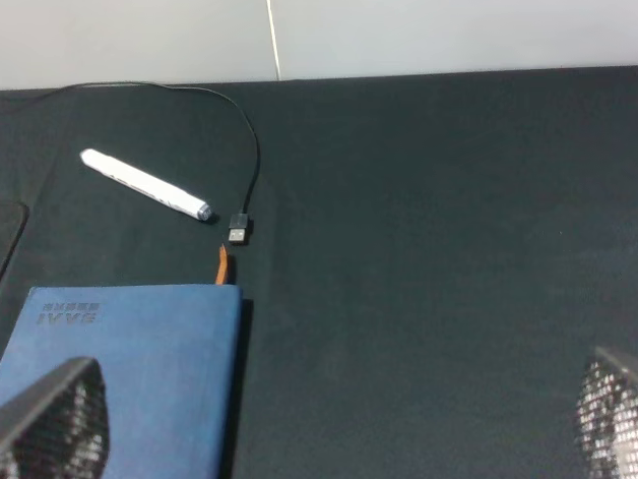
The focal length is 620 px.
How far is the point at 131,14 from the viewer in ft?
2.025

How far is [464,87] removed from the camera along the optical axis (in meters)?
0.628

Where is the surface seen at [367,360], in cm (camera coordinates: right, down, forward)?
(3.3, 8.3, 42.5)

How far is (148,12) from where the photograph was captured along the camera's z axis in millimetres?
615

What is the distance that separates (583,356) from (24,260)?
431mm

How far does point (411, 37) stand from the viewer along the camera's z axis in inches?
24.51

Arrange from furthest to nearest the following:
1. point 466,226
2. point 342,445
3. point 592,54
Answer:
point 592,54, point 466,226, point 342,445

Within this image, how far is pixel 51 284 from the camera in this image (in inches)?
19.35

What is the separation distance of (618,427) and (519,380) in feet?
1.049

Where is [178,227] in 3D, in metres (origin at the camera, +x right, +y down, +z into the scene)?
(-0.119, -0.010, 0.524)

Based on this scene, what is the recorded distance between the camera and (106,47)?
64.6 centimetres

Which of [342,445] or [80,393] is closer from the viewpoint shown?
[80,393]

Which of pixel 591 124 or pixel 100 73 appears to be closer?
pixel 591 124

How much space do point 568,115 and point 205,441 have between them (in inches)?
17.24

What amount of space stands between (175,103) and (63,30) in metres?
0.130

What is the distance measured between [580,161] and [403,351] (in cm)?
25.0

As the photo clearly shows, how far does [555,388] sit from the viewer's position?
40.3 centimetres

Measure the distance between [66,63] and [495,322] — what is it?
513 mm

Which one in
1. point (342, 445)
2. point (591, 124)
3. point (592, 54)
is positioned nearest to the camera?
point (342, 445)

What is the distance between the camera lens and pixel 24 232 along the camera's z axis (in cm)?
53.3

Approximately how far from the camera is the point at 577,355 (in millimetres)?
417

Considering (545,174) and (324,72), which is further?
(324,72)

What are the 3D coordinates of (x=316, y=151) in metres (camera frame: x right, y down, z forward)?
(-0.002, -0.083, 0.579)
